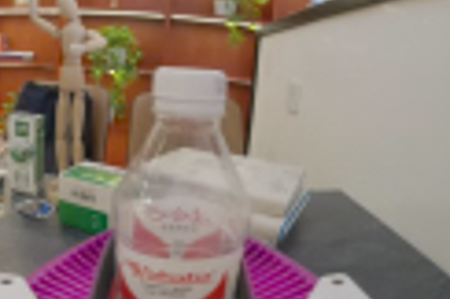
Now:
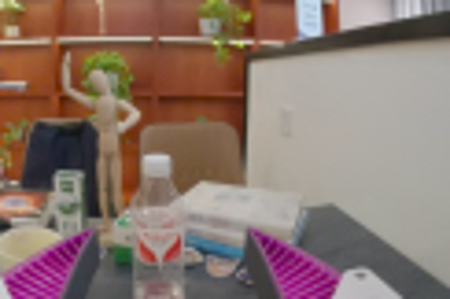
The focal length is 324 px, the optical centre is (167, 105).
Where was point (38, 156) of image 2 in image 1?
hidden
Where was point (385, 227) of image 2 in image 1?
[402, 218]
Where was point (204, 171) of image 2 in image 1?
hidden
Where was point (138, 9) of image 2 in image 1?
out of view
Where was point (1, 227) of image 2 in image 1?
out of view
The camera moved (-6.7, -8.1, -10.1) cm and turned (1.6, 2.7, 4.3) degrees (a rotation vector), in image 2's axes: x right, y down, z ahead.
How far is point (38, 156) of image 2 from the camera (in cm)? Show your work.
Match in image 1: hidden, so can't triangulate
Estimated depth ~ 115.4 cm
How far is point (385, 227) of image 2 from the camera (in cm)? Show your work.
Match in image 1: (402, 218)
Lens distortion: too large to triangulate
Estimated depth ~ 51.2 cm
